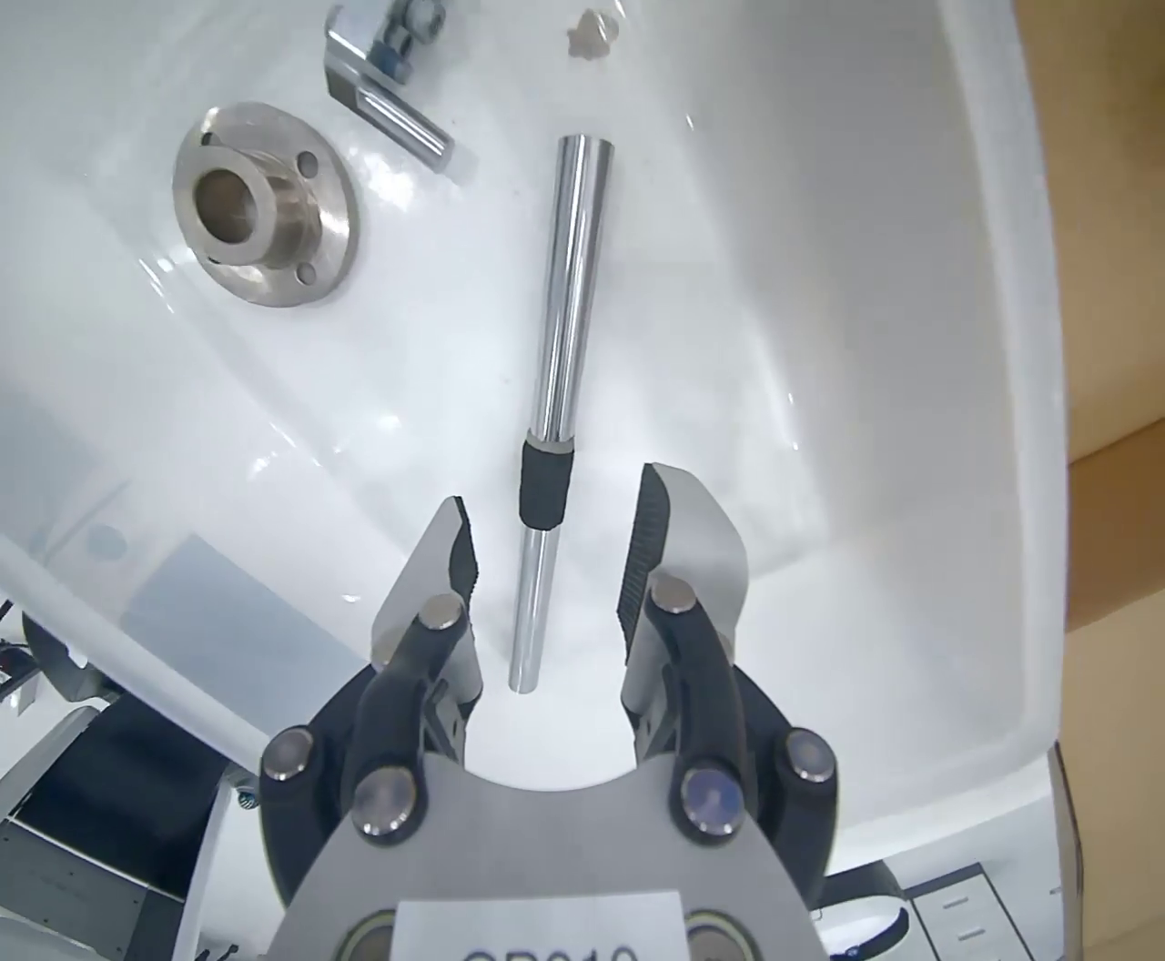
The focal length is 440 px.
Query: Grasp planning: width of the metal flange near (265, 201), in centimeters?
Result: About 5.2 centimeters across.
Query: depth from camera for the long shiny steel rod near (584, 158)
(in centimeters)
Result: 13.1 centimeters, roughly.
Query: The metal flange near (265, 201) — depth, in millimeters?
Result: It's 124 millimeters away.
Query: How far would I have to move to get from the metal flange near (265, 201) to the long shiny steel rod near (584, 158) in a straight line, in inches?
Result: I get 3.8 inches.
